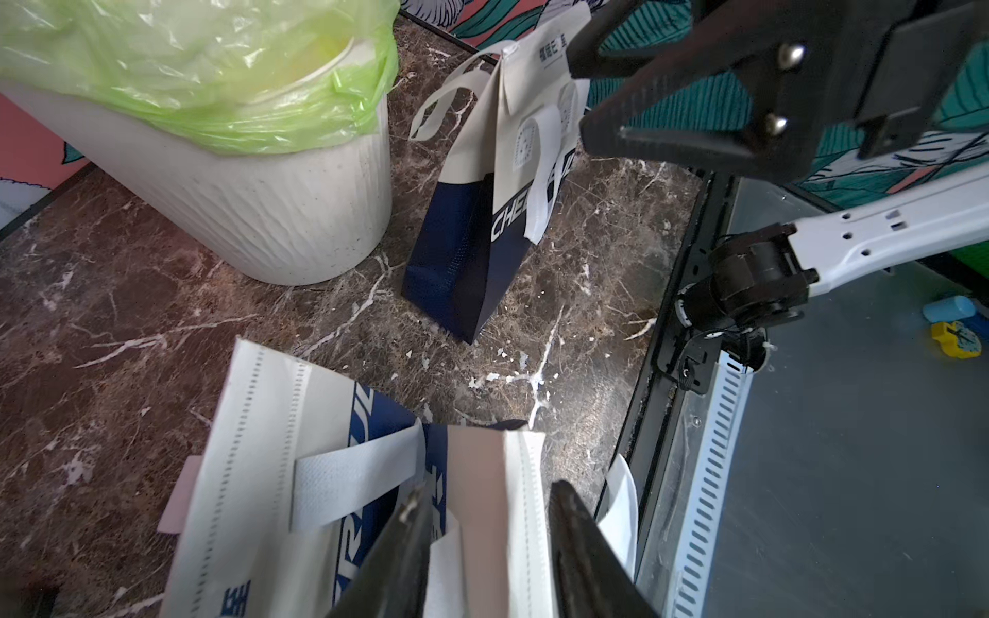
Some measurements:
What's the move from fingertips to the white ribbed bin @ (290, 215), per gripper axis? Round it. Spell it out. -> left by sixteen centimetres, up by two centimetres, forward by twenty-three centimetres
